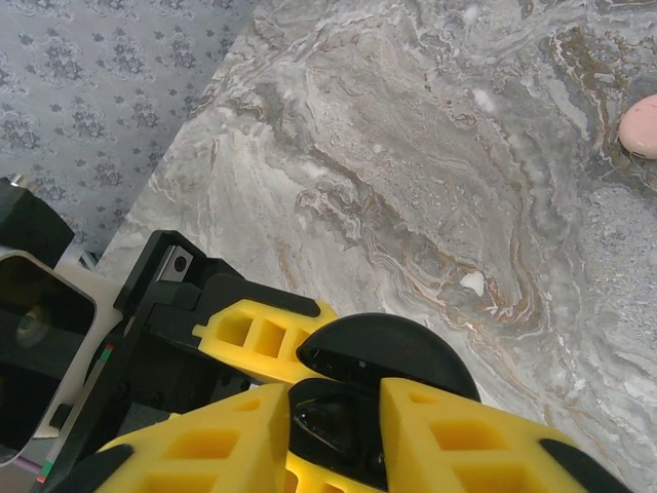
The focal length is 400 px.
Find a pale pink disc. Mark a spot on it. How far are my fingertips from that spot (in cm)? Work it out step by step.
Where the fingertips would meet: pixel (334, 398), depth ≈ 9.3 cm
Pale pink disc: pixel (638, 133), depth ≈ 29.4 cm
Forward = object depth - fingertip depth = 29.4 - 9.3 = 20.1 cm
Right of the fingertips ≈ 22.7 cm
Down from the fingertips ≈ -12.0 cm
Straight-line distance = sqrt(forward^2 + right^2 + down^2) = sqrt(20.1^2 + 22.7^2 + (-12.0)^2) = 32.6 cm
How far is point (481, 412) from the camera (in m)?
0.071
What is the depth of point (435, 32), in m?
0.439
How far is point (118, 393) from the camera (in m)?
0.125
